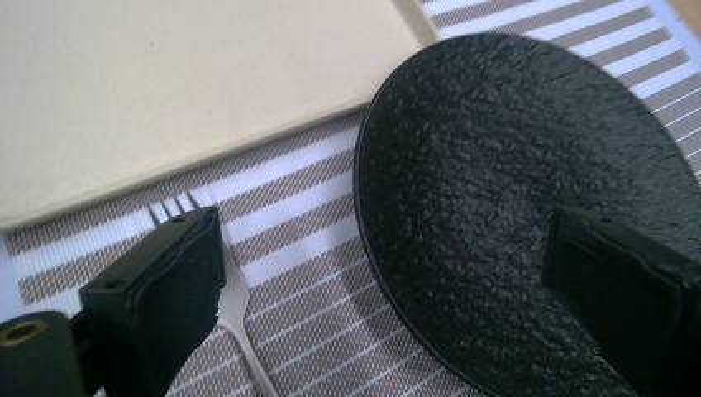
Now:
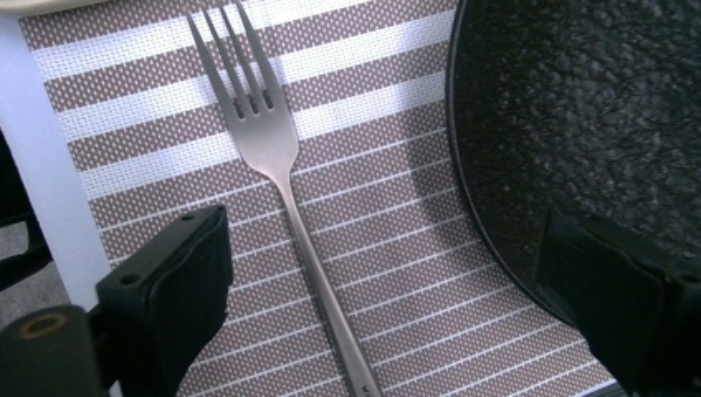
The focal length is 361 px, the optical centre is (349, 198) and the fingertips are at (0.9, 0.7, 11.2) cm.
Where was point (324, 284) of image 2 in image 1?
out of view
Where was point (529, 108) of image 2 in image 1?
[430, 226]
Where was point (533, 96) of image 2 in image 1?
[430, 217]
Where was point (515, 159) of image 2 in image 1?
[430, 269]
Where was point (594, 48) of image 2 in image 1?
[465, 176]
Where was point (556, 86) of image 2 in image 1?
[446, 207]
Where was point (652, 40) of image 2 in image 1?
[503, 164]
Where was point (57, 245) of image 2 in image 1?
out of view
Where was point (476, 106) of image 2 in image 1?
[386, 234]
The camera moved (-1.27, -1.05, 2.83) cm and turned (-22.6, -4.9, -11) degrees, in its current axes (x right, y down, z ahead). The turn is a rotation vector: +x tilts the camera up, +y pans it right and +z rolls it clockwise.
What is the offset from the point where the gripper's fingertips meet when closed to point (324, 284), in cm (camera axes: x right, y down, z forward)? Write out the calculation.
Same point in image 1: out of view, so can't triangulate
Depth by eye ≈ 14.8 cm
Right of the camera = (x - centre x) · depth / focal length = (324 - 349) · 14.8 / 361 = -1.0 cm
Down from the camera = (y - centre y) · depth / focal length = (284 - 198) · 14.8 / 361 = 3.5 cm
Offset = (right, down, depth) - fingertips = (-1.0, 3.5, 14.8) - (0.9, 0.7, 11.2) = (-1.9, 2.8, 3.6) cm
Between the fingers? no
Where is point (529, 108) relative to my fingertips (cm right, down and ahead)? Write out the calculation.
Same point in image 1: (430, 226)
Lens distortion: small
Corrected for the turn = (430, 226) rotated by (22.6, 4.9, 11) degrees = (474, 99)
Shift in x = 474 - 529 = -55 px
Pixels from centre = 474 - 349 = 125 px
Depth = (focal length · move right - pixels from centre · move ahead) / shift = (361 · (-1.27) - 125 · 2.83) / (-55) = (-458.47 - 353.75) / (-55) = -812.22 / (-55) = 14.8 cm
Right of the camera = (x - centre x) · depth / focal length = (529 - 349) · 14.8 / 361 = 7.4 cm
Down from the camera = (y - centre y) · depth / focal length = (108 - 198) · 14.8 / 361 = -3.7 cm
Offset = (right, down, depth) - fingertips = (7.4, -3.7, 14.8) - (0.9, 0.7, 11.2) = (6.5, -4.4, 3.6) cm
Between the fingers? no
